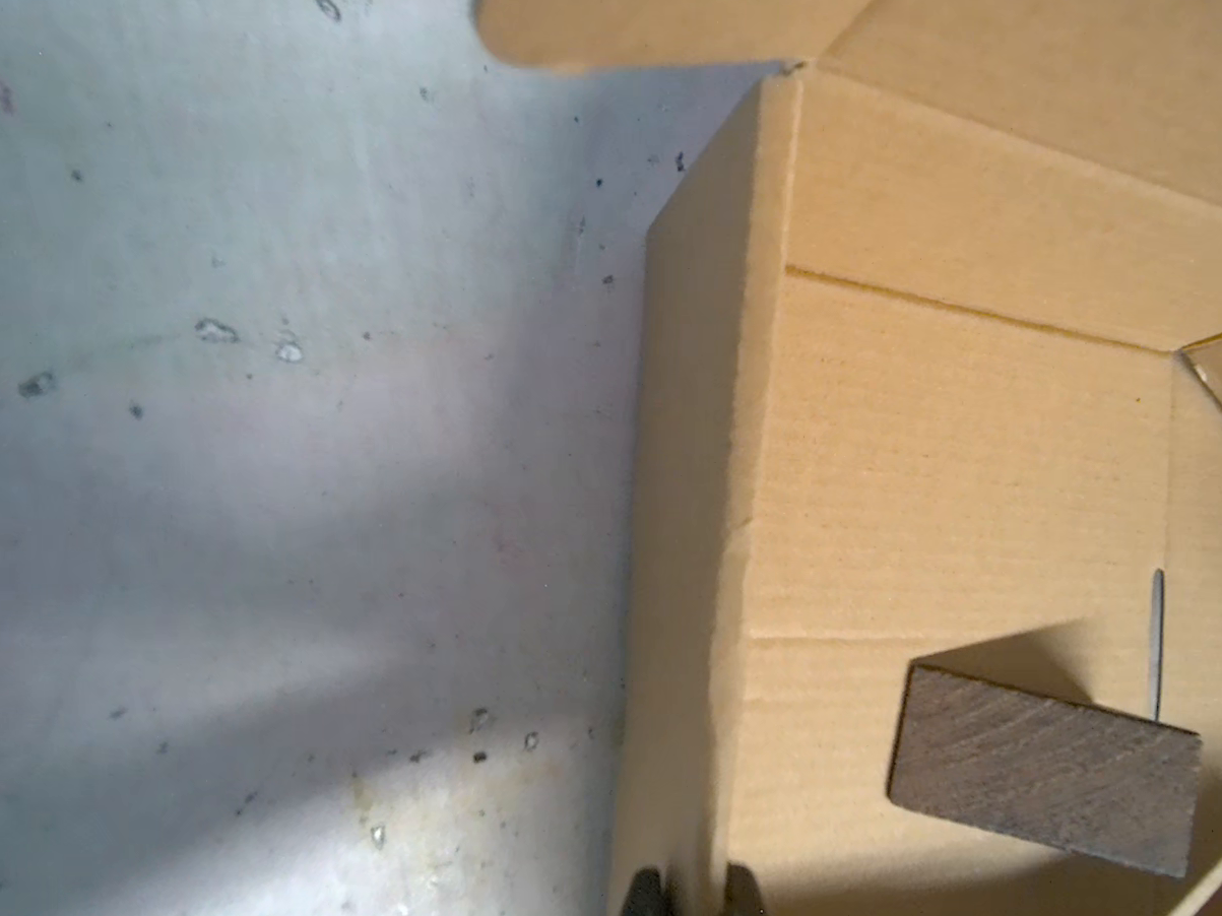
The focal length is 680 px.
**Along whichever side is longest, how long is the small dark brown block at (1083,778)?**
7.8 cm

**If you stretched a string from the box at (1055,372) straight to the small dark brown block at (1083,778), how long would it be?**
9.7 cm

